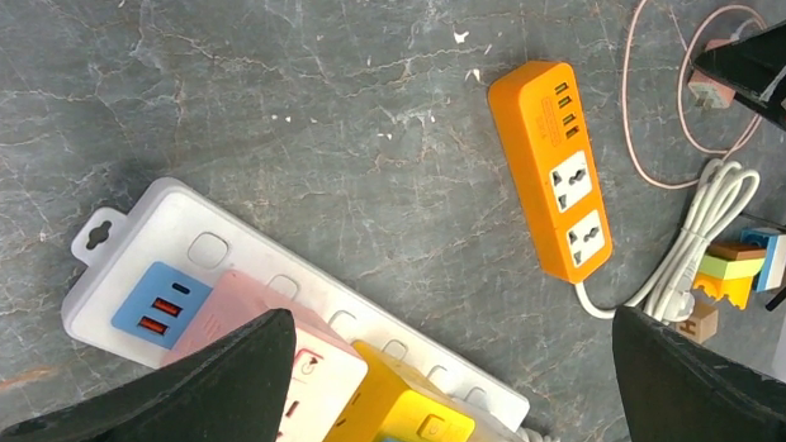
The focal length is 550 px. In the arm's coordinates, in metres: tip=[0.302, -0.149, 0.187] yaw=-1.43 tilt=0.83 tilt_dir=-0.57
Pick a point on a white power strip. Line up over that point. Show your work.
White power strip: at (175, 229)
Where the gripper would land: (257, 208)
Gap right in the image ≈ -0.044 m
Gap up in the image ≈ 0.002 m
Image right, in the arm's axes = (cos(yaw), sin(yaw)) = (cos(-1.43), sin(-1.43)) = (0.140, -0.990)
Image up, in the arm's axes = (-sin(yaw), cos(yaw)) = (0.990, 0.140)
Move = gap right × image right + gap up × image up = -0.044 × (0.140, -0.990) + 0.002 × (0.990, 0.140) = (-0.004, 0.044) m
Target = tip + move = (0.302, -0.149) + (-0.004, 0.044) = (0.298, -0.105) m
Length of the move = √((-0.004)² + 0.044²) = 0.044 m
Lined up to begin with (within 0.02 m)? 0.044 ≥ 0.02, so no
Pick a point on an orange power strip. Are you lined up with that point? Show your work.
Orange power strip: at (534, 96)
Where the gripper would land: (257, 208)
Gap right in the image ≈ 0.165 m
Gap up in the image ≈ 0.055 m
Image right, in the arm's axes = (cos(yaw), sin(yaw)) = (cos(-1.43), sin(-1.43)) = (0.140, -0.990)
Image up, in the arm's axes = (-sin(yaw), cos(yaw)) = (0.990, 0.140)
Move = gap right × image right + gap up × image up = 0.165 × (0.140, -0.990) + 0.055 × (0.990, 0.140) = (0.078, -0.156) m
Target = tip + move = (0.302, -0.149) + (0.078, -0.156) = (0.380, -0.305) m
Length of the move = √(0.078² + (-0.156)²) = 0.174 m
Lined up (within 0.02 m)? 0.174 ≥ 0.02, so no
